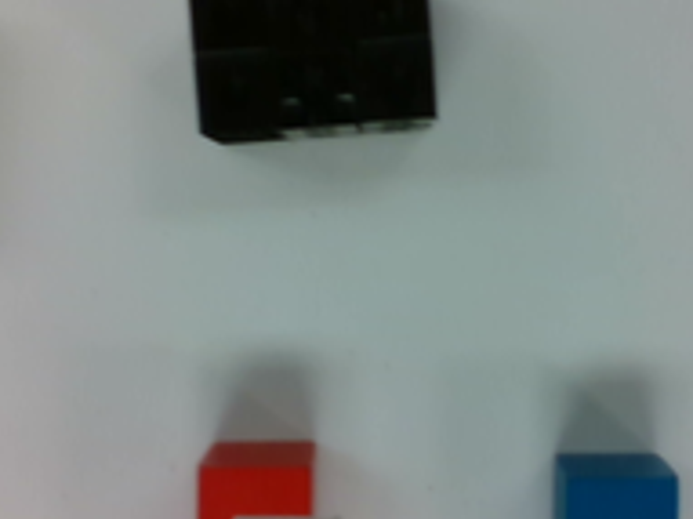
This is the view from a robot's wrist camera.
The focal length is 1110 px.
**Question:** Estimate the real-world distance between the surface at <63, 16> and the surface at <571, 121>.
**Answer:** 0.136 metres

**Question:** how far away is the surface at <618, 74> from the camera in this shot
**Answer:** 0.291 metres

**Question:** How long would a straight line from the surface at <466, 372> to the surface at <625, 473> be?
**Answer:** 0.049 metres

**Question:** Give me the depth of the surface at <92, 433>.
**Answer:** 0.297 metres

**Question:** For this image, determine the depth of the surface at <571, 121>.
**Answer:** 0.292 metres

